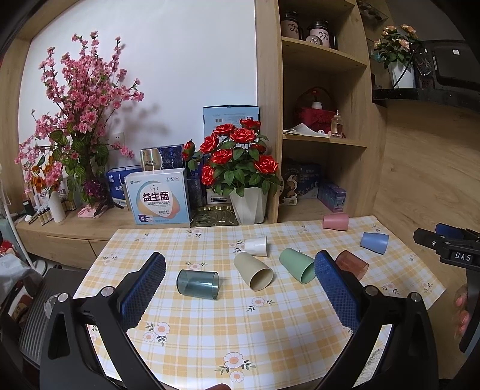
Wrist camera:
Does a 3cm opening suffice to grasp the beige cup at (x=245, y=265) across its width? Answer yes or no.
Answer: no
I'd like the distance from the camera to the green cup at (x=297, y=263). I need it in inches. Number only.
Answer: 17.6
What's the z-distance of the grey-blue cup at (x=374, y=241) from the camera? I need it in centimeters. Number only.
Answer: 51.7
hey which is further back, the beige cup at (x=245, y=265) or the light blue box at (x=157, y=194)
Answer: light blue box
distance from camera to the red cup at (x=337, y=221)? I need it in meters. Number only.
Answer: 0.660
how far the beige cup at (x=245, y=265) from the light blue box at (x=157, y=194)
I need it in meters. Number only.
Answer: 0.500
